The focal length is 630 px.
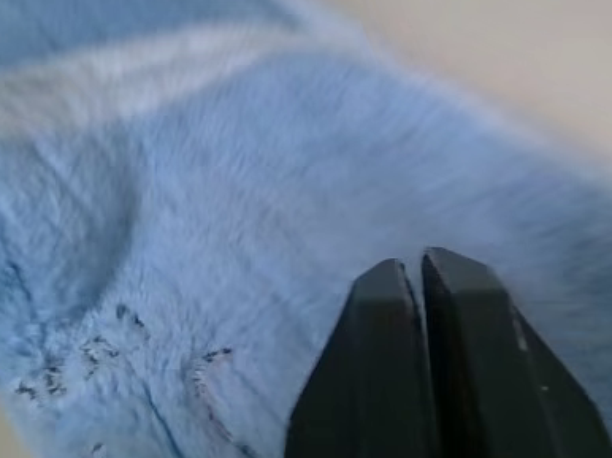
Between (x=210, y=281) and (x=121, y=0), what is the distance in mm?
74

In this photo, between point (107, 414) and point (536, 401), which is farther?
point (107, 414)

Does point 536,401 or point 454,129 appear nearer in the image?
point 536,401

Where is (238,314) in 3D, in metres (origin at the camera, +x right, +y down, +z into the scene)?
(-0.011, 0.014, 0.101)

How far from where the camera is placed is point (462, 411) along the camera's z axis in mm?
66

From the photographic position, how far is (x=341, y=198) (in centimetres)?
11.1

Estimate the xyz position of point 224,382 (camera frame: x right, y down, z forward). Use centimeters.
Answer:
(-1.2, 2.3, 9.5)

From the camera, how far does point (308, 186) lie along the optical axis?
4.46 inches

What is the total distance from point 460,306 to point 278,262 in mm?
40

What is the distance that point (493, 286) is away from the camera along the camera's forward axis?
3.05 inches

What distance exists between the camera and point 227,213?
4.36 inches

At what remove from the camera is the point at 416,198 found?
10.9 cm

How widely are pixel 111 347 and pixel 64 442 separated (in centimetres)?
1.5

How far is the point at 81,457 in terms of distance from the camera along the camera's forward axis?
91 mm

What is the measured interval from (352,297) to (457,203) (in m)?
0.037

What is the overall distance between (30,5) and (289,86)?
60mm

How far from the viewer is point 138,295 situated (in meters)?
0.102

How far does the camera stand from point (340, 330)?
7.6cm

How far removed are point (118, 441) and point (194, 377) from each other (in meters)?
0.014

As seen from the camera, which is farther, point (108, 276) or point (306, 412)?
point (108, 276)

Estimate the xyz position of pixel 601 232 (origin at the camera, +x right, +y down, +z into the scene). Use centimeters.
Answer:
(5.0, 0.1, 10.1)
